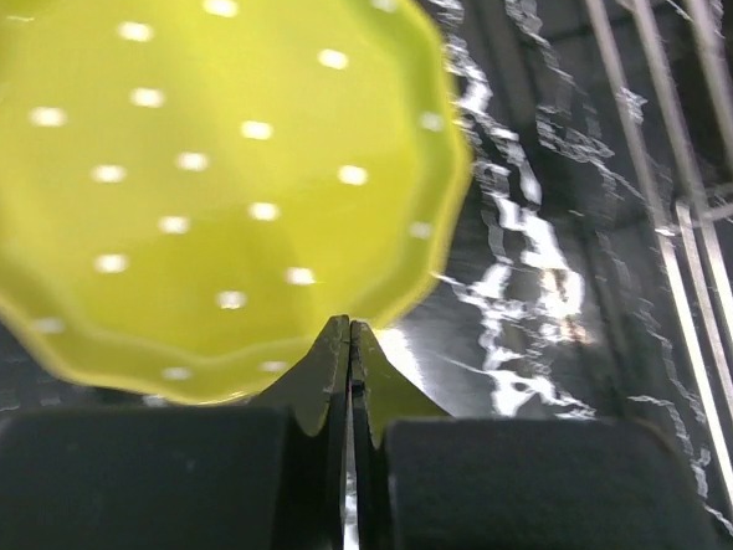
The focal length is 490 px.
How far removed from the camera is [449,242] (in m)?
0.217

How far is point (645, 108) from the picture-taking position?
9.21 inches

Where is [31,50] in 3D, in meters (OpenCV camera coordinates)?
(-0.126, -0.084, 0.177)

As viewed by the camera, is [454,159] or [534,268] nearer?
[454,159]

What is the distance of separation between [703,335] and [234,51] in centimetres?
25.6

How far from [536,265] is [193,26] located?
178 millimetres

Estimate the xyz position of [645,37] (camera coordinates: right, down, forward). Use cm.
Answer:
(13.5, -11.5, 23.3)

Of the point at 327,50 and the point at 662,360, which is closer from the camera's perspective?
the point at 327,50

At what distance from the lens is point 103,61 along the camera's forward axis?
18.3cm

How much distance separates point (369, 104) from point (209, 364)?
124 millimetres

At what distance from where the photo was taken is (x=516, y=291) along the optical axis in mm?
223

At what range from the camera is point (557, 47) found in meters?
0.226

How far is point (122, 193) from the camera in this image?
0.186 meters

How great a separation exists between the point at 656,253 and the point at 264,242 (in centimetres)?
18.7

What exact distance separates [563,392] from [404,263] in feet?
0.335

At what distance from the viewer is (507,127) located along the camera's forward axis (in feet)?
0.727

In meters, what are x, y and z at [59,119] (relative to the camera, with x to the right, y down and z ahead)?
(-0.117, -0.059, 0.181)

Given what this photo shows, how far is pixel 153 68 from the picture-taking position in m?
0.186

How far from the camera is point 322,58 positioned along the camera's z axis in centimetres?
19.8

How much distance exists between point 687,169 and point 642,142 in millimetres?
28

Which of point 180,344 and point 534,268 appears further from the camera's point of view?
point 534,268
